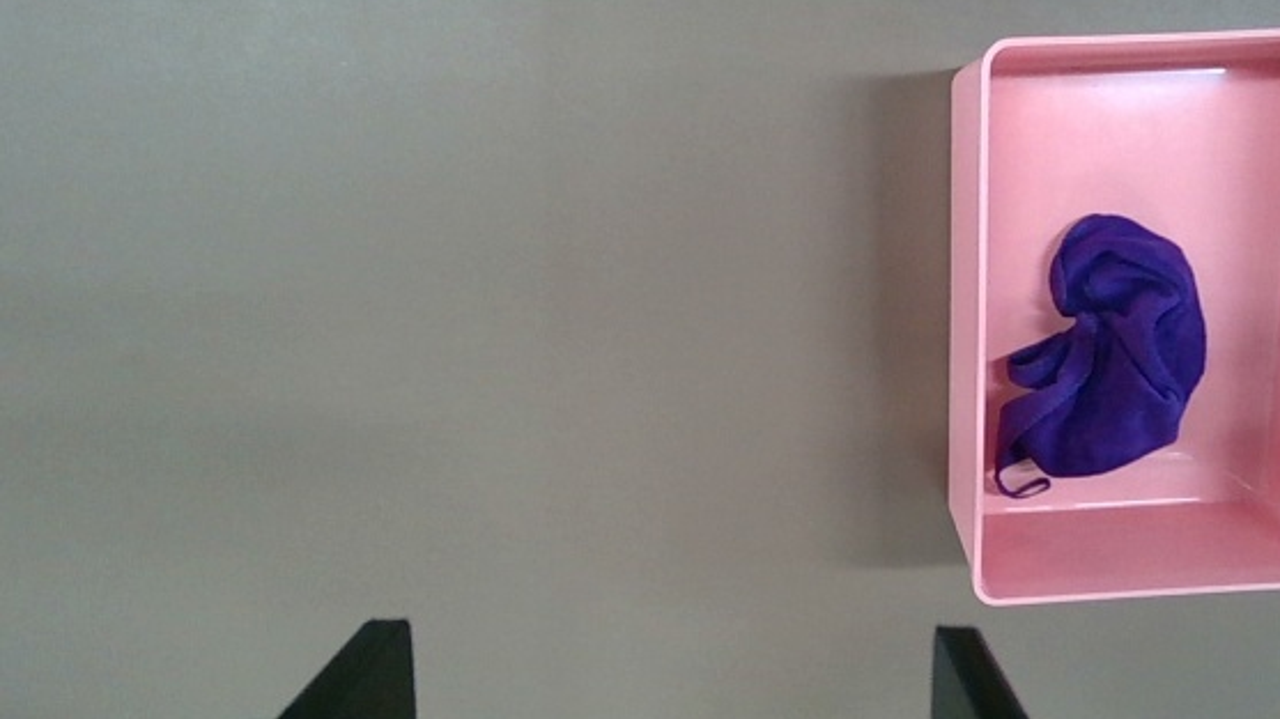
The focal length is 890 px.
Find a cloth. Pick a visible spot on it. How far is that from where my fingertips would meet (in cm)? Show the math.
Where the fingertips would meet: pixel (682, 646), depth ≈ 16.4 cm
Cloth: pixel (1111, 382), depth ≈ 54.2 cm
Ahead = object depth - fingertip depth = 54.2 - 16.4 = 37.8 cm
Right of the fingertips ≈ 23.7 cm
Down from the fingertips ≈ -2.3 cm
Straight-line distance = √(ahead² + right² + down²) = √(37.8² + 23.7² + (-2.3)²) = 44.7 cm
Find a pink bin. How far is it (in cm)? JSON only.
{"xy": [1269, 148], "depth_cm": 56.1}
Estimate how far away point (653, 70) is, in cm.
54.6
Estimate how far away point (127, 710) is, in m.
0.64
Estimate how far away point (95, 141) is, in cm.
55.0
